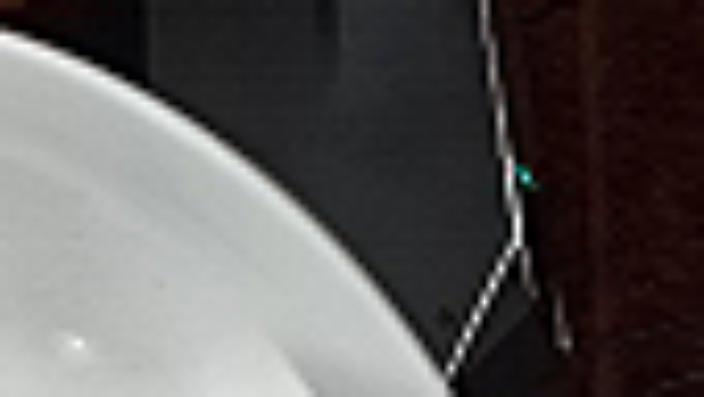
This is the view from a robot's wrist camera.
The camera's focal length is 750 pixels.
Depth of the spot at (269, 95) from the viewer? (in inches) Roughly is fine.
around 20 in
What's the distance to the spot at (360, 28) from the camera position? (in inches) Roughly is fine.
around 19 in
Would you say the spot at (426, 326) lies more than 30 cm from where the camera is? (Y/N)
Y
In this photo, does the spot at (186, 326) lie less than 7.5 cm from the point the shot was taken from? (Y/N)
N
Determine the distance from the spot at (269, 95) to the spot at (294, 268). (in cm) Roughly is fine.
around 39 cm
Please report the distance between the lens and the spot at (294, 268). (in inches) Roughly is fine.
around 5 in
